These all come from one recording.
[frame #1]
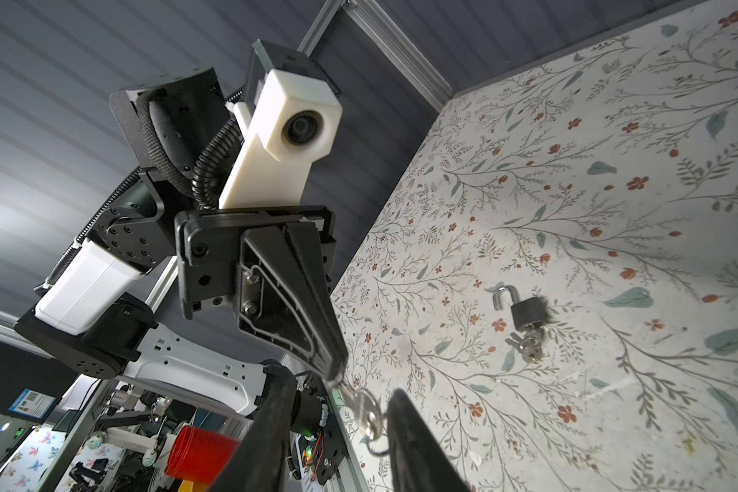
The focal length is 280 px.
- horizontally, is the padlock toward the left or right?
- right
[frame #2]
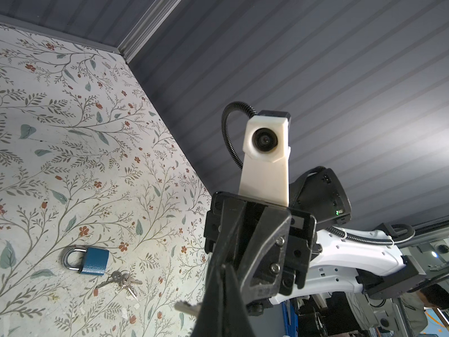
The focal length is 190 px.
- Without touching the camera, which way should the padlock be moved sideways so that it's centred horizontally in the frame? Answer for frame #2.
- right
